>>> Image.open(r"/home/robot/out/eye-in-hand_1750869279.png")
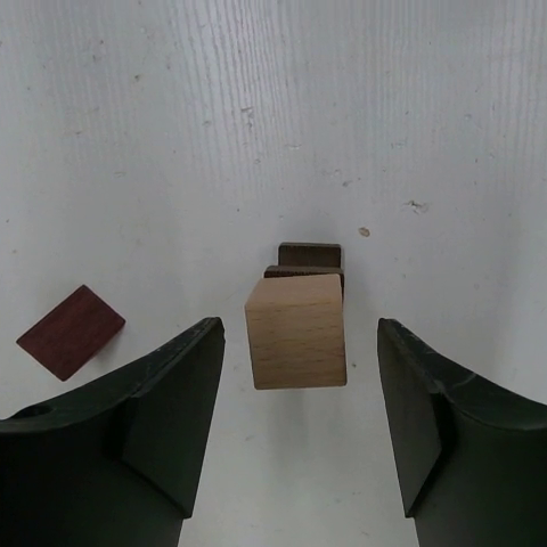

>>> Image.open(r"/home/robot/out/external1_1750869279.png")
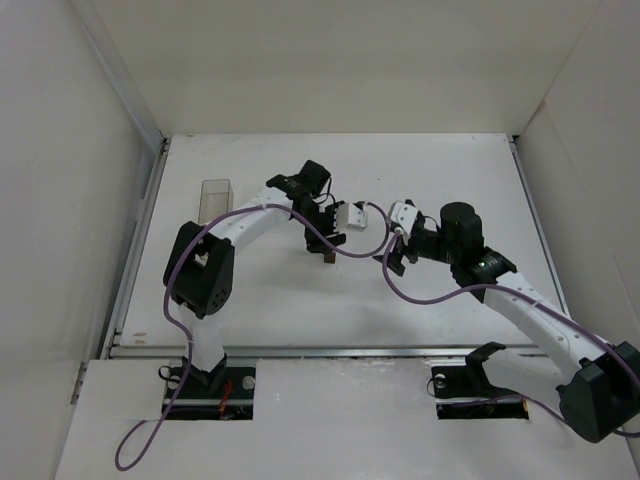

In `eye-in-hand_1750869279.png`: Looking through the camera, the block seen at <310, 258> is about 21 centimeters away.
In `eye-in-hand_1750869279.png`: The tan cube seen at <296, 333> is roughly 3 centimeters across.
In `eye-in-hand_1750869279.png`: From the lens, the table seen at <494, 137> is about 20 centimeters away.
